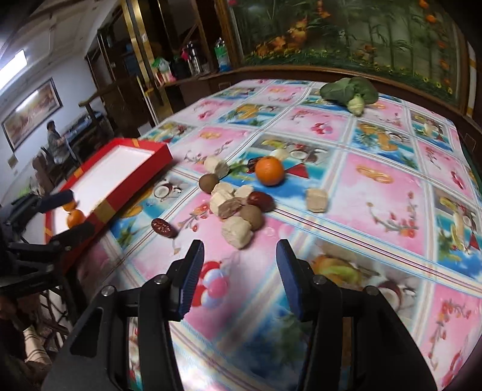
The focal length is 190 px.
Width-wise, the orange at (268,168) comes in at 3.1 centimetres.
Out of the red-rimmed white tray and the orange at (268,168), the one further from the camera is the red-rimmed white tray.
